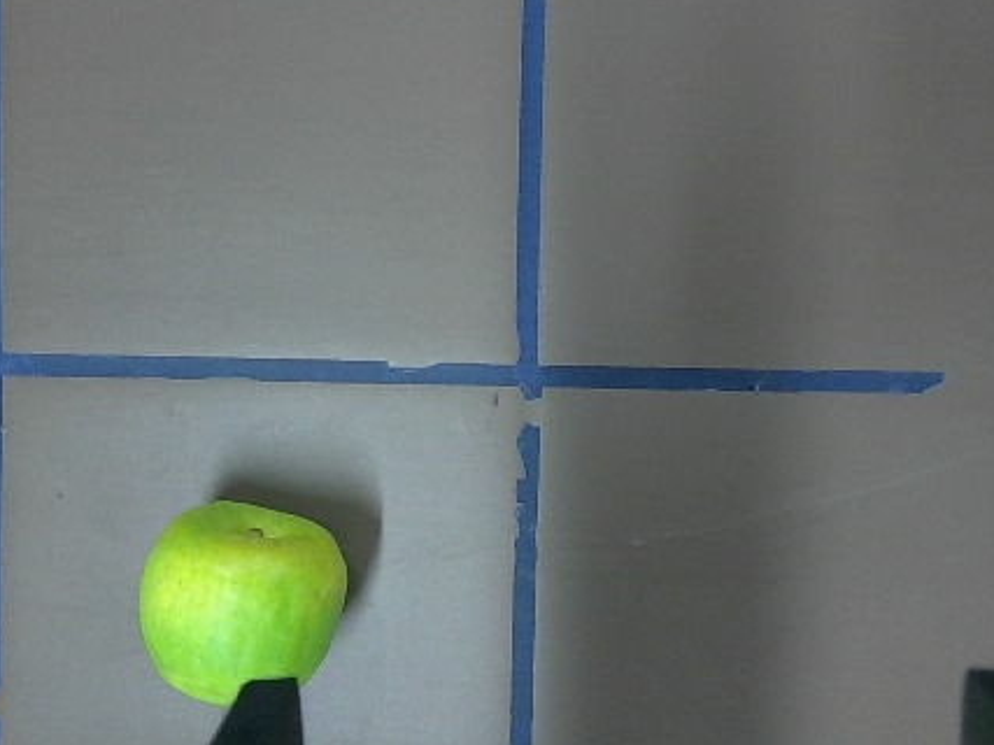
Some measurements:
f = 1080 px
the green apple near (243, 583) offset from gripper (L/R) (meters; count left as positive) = 0.13
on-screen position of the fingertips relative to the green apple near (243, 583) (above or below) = below
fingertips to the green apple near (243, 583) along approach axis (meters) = 0.25
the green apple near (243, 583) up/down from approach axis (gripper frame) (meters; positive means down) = 0.08
